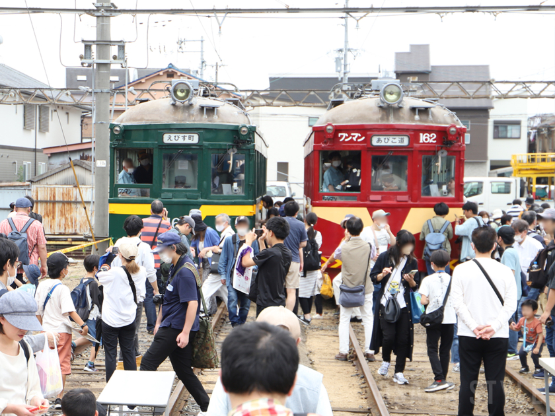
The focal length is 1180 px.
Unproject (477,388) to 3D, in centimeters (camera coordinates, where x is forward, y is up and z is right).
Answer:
(1244, -190, 210)

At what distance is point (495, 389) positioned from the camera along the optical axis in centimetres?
904

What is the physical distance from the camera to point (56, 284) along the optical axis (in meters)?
10.4

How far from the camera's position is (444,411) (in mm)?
11078

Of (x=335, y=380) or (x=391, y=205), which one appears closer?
(x=335, y=380)

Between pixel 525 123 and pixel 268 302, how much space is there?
6873 cm

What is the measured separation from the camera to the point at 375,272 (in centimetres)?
1284

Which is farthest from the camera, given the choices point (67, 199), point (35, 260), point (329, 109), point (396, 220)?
point (67, 199)

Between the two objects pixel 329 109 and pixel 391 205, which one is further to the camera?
pixel 329 109

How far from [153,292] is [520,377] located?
16.1 feet

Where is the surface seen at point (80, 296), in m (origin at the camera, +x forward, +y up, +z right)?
(11.61, -0.87, -1.94)

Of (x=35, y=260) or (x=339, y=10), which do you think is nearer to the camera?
(x=35, y=260)

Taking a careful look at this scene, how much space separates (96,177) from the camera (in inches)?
960

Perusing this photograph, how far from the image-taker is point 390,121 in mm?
19734

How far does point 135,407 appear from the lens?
326 inches

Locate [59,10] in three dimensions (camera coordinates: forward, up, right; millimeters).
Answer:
(23047, 3859, -4258)

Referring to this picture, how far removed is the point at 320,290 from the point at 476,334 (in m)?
10.0

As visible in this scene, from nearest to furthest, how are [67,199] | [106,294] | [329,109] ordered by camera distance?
1. [106,294]
2. [329,109]
3. [67,199]

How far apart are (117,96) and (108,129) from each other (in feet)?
138

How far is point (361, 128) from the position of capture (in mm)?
19594

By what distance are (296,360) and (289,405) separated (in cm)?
131

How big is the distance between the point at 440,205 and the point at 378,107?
2094mm

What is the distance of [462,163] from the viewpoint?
19937 millimetres
